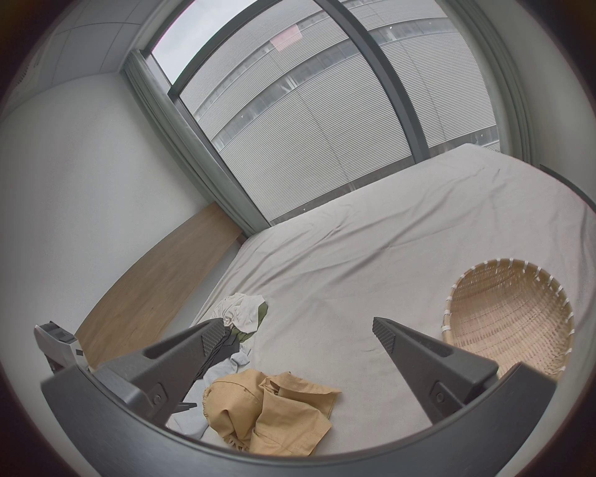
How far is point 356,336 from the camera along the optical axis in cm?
32.8

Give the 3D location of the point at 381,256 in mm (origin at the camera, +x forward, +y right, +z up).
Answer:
(473, 264, -55)

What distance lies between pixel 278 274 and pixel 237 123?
1.206 meters

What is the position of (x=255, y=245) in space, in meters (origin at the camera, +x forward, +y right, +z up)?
(1.230, -0.331, -0.053)

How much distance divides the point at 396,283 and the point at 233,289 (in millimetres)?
794

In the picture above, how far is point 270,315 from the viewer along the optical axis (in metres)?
0.545

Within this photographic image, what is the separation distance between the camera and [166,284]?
0.809 meters

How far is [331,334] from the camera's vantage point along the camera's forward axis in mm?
370

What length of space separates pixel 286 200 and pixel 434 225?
1110mm

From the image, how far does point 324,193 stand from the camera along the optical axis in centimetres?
124.1

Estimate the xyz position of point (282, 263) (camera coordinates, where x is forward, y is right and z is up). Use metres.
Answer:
(0.796, -0.079, -0.122)

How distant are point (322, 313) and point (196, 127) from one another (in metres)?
1.691

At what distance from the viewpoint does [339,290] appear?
0.468 meters

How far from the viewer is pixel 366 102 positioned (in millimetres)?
817

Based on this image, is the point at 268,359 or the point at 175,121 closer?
the point at 268,359

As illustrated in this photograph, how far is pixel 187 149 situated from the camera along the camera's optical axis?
1.071 metres

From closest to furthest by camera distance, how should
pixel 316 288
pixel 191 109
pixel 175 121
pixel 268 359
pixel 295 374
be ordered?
pixel 295 374
pixel 268 359
pixel 316 288
pixel 175 121
pixel 191 109

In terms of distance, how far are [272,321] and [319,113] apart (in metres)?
1.240

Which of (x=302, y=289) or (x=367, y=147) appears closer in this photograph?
(x=302, y=289)

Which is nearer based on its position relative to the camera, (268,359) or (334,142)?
(268,359)

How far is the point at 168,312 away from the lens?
0.749 m

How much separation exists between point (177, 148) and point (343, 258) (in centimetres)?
158.0

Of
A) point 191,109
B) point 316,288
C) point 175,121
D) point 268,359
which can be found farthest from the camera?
point 191,109
